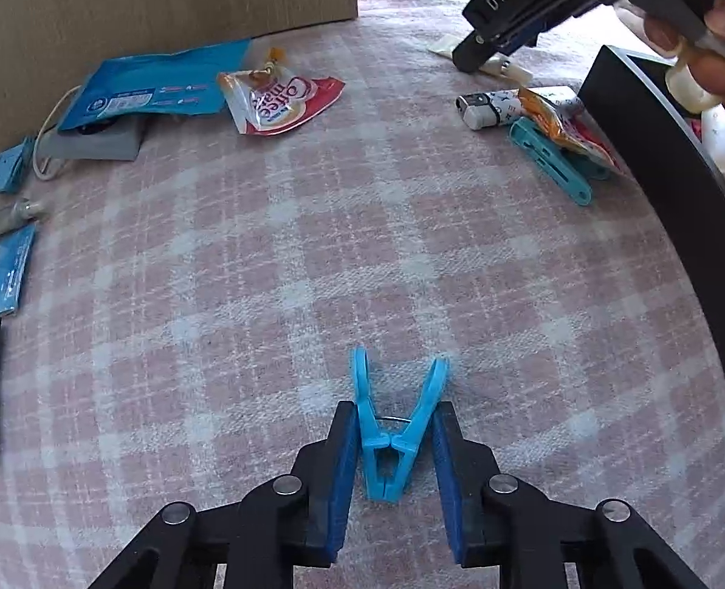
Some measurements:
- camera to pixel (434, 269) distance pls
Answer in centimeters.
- 14.6 centimeters.
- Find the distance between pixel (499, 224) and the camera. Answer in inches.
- 6.1 inches.
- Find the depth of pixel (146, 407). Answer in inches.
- 5.1 inches.
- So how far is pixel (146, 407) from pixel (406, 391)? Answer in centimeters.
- 10.5 centimeters.
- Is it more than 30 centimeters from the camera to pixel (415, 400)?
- Nope.
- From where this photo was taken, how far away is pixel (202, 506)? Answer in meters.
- 0.115 meters.
